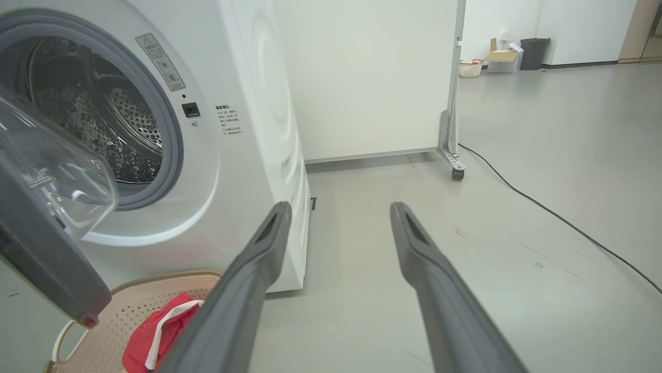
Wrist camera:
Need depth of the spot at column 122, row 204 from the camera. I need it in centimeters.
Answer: 47.7
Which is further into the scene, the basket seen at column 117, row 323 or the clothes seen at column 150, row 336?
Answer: basket
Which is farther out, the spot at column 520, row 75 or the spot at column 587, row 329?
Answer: spot at column 520, row 75
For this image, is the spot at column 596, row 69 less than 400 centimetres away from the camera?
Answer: yep
